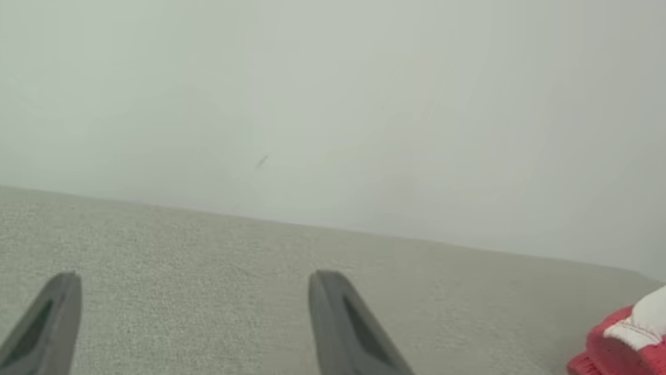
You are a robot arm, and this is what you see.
1. I'm checking: pixel [509, 110] further than 1 m from the camera?
no
2. What distance is pixel [367, 203] from the camera at? [meters]
0.695 m
3. Which sits closer to the camera, pixel [300, 295] or pixel [463, 127], in this frame?
pixel [300, 295]
4. I want to know how far pixel [89, 164] is from the camera. [meters]
0.539 m
5. Pixel [525, 325] or pixel [29, 232]: which one is farther away from the camera?
pixel [525, 325]
6. What's the as-the-crow-flies distance from pixel [300, 295] to pixel [509, 110]? [meters]
0.452 m
